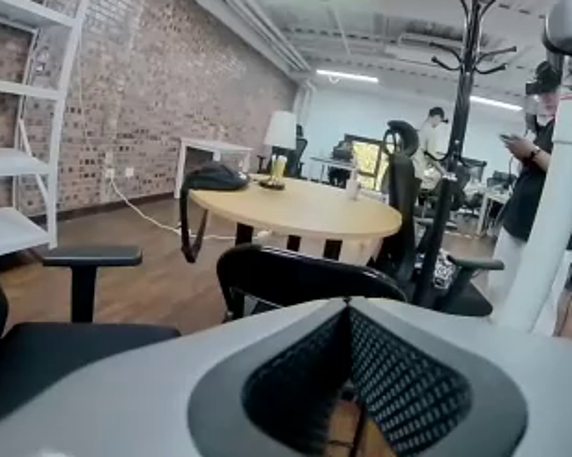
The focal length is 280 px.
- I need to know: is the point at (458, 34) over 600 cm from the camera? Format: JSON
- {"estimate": false}
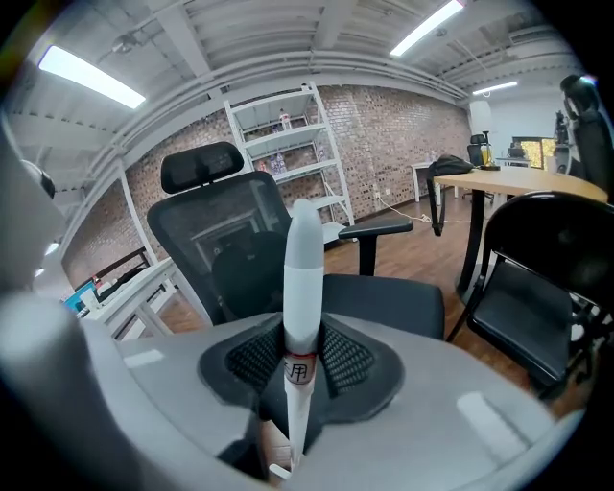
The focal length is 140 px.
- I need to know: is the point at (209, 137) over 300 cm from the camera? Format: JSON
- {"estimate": false}
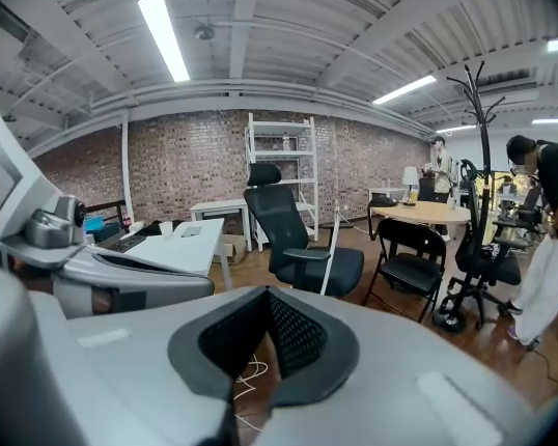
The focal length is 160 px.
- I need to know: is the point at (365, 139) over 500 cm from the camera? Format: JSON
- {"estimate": false}
